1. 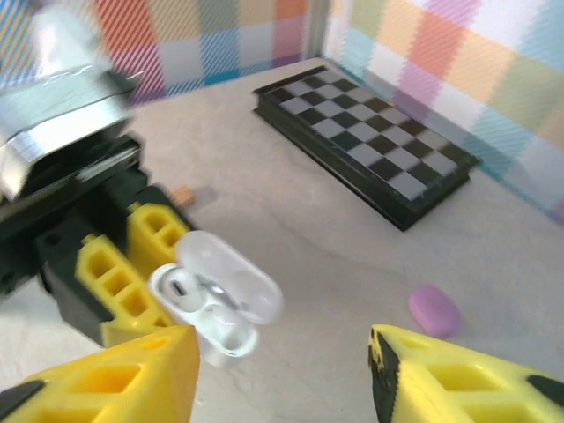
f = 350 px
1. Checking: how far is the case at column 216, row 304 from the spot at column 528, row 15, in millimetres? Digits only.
578
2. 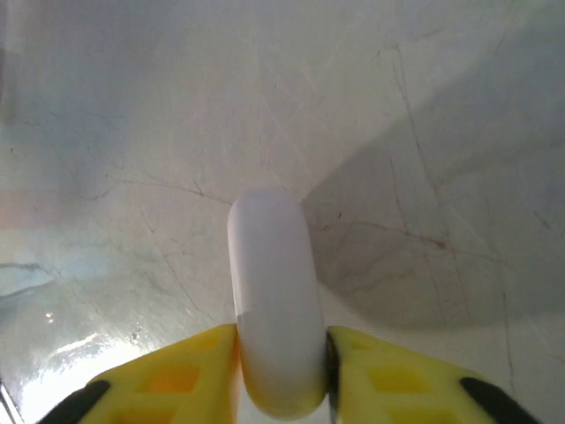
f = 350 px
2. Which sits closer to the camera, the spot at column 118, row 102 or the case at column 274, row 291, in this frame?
case at column 274, row 291
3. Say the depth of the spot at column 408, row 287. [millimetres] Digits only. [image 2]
101
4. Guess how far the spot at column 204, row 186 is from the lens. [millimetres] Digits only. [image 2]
148
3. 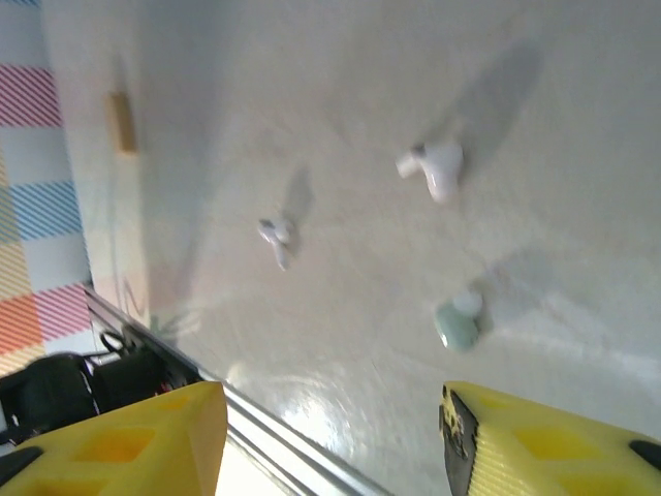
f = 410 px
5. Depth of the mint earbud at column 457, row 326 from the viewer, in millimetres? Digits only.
180
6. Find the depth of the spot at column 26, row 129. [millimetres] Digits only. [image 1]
112
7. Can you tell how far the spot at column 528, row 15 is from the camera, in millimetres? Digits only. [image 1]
474
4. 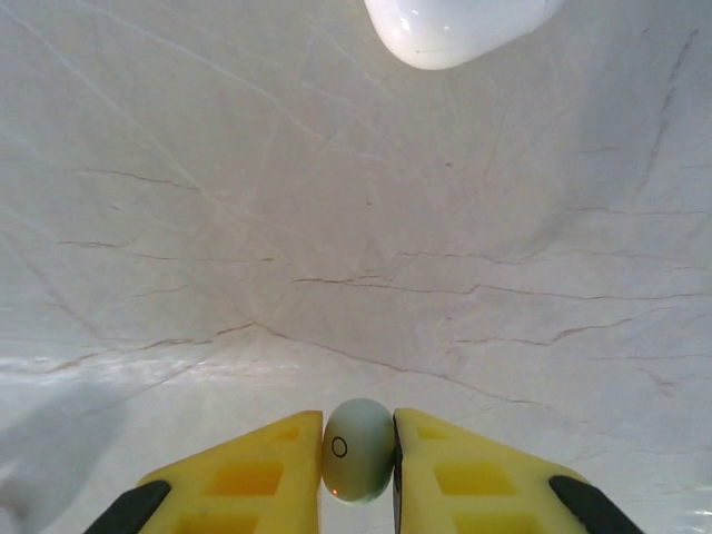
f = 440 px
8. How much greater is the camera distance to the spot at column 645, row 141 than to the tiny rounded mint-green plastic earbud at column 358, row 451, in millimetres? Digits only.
39
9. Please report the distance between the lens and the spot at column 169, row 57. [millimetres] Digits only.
91
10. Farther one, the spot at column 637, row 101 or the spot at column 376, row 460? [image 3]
spot at column 376, row 460
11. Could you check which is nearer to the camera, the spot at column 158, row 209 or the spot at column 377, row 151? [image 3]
spot at column 377, row 151
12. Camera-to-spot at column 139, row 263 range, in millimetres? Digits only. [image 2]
178
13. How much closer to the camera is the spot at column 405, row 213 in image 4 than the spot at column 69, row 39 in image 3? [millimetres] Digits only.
387
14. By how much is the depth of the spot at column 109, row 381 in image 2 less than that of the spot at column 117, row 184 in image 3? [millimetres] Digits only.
412
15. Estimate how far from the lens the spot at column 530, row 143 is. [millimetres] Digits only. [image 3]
145
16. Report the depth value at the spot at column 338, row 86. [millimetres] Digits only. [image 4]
100
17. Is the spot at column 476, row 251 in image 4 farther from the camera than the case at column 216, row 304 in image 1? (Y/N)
N
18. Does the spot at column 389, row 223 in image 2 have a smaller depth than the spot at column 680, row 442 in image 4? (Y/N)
Y
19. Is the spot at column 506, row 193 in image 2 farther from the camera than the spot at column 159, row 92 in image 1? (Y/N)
N
